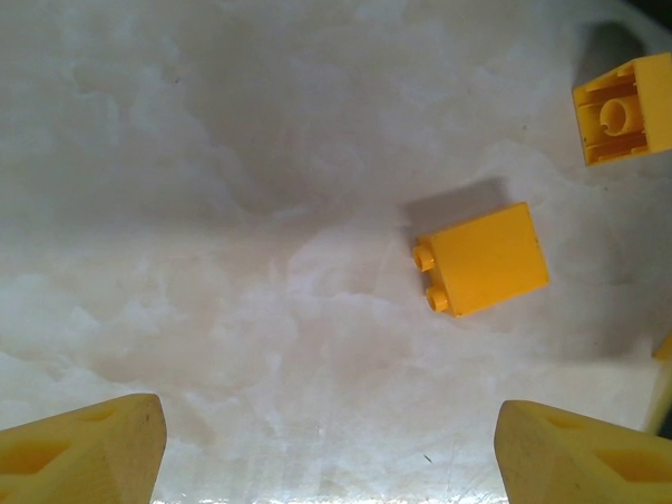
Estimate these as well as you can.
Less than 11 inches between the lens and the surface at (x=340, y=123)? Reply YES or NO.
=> YES.
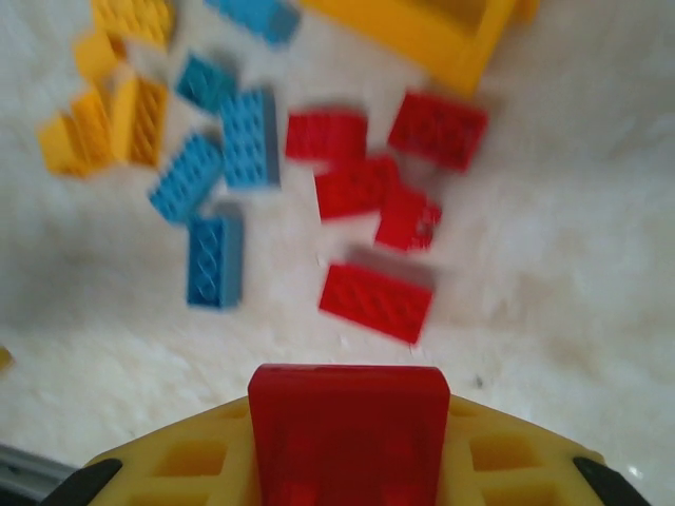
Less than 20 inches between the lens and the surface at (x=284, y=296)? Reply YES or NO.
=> YES.
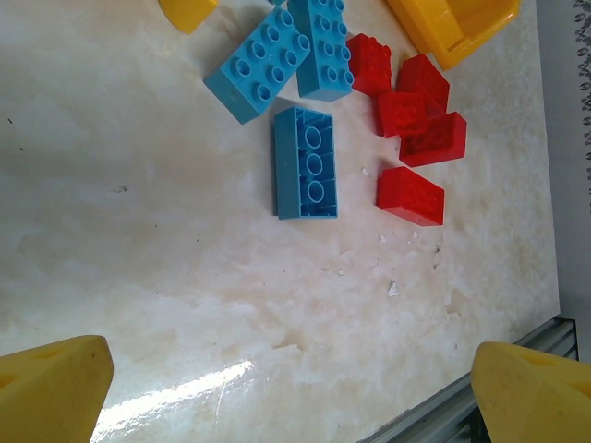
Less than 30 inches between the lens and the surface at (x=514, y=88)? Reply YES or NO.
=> YES.
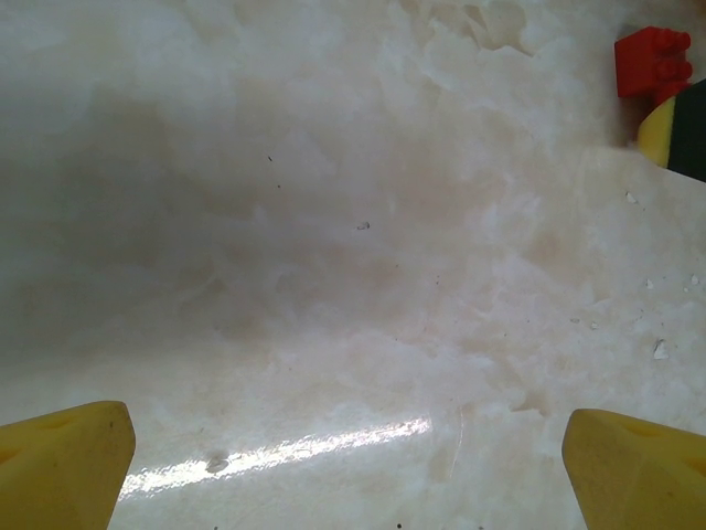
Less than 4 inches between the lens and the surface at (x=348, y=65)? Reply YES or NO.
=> NO.
